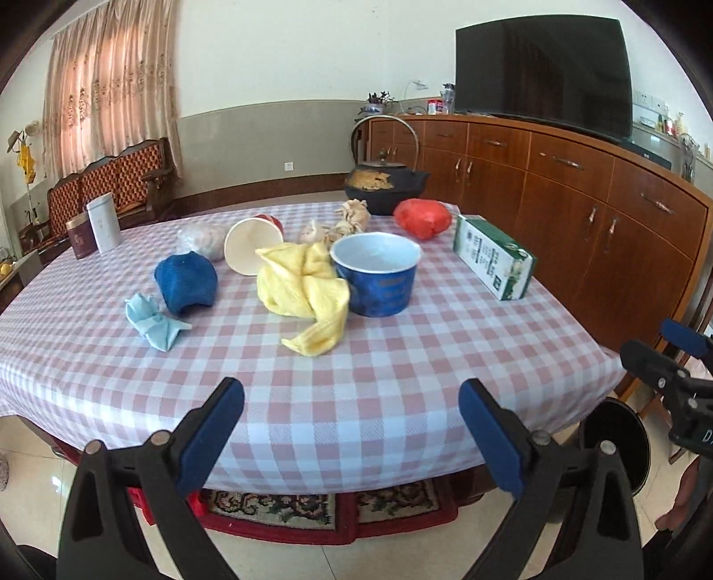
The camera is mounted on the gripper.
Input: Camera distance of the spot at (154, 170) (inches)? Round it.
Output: About 61 in.
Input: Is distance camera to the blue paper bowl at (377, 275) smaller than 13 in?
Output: Yes.
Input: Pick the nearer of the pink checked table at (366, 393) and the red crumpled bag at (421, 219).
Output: The pink checked table.
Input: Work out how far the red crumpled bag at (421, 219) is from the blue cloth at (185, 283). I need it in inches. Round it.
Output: About 12 in.
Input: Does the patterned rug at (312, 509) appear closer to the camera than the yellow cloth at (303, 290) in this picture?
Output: No.
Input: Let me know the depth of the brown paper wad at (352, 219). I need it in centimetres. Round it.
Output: About 37 cm.
